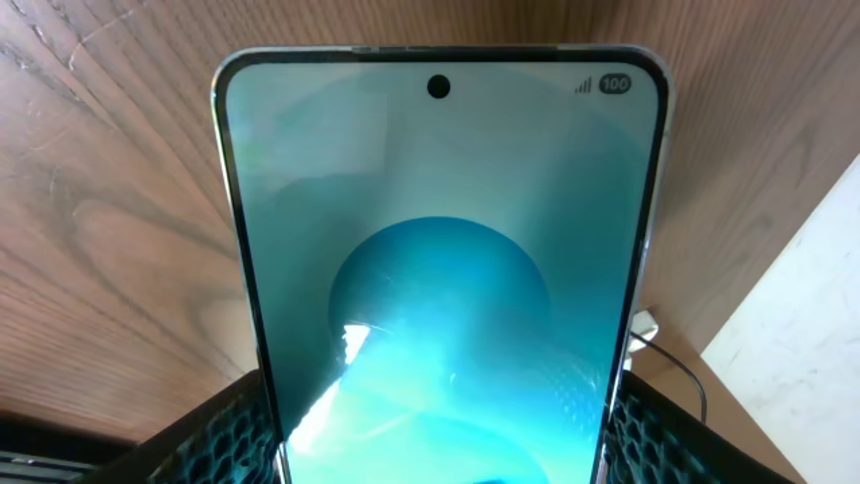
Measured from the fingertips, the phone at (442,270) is 3 centimeters away.
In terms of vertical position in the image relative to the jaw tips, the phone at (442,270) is further up.
